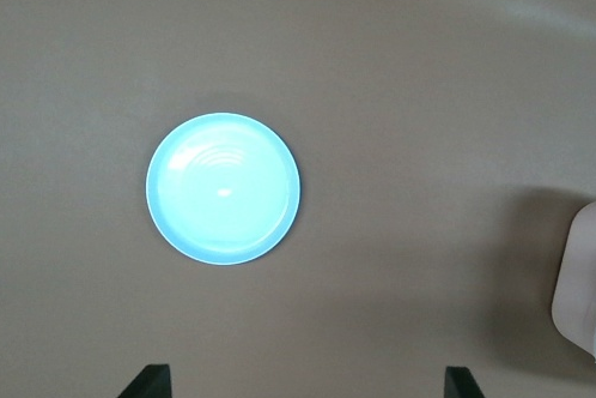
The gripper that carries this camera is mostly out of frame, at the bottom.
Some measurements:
in my own camera frame should I move up or down so I'm pointing straight at the blue plate at x=224, y=190
(A) up
(B) down

A

Based on this wrist cam shot, is the blue plate at x=224, y=190 left of where the TCP is now?
(A) No
(B) Yes

B

How far forward, along the gripper's axis, is the blue plate at x=224, y=190 from the tips of the jaws?
(A) 24.5 centimetres
(B) 41.9 centimetres
(C) 14.3 centimetres

B

